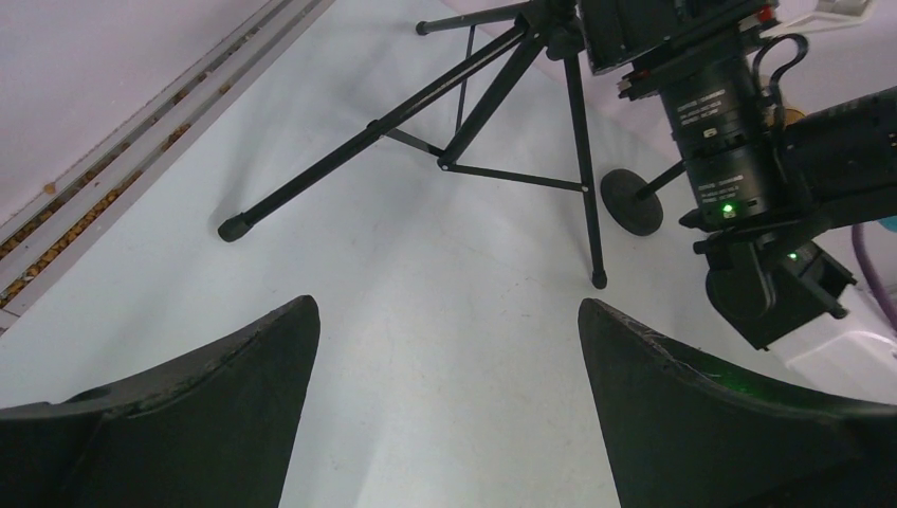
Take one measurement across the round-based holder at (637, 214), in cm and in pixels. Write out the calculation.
Physical span ≈ 11.0 cm
Edges: (609, 172), (653, 232)
Span in the image = √((653 − 609)² + (232 − 172)²) = 74 px
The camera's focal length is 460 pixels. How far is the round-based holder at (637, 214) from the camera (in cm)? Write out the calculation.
Depth = focal length × physical span ÷ span in the image = 460 × 11.0 ÷ 74 = 68.4 cm
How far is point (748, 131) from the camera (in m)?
0.299
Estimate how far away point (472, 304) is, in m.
0.482
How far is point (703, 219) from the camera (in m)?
0.333
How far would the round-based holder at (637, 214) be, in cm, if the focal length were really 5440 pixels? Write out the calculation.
Depth = focal length × physical span ÷ span in the image = 5440 × 11.0 ÷ 74 = 808.6 cm
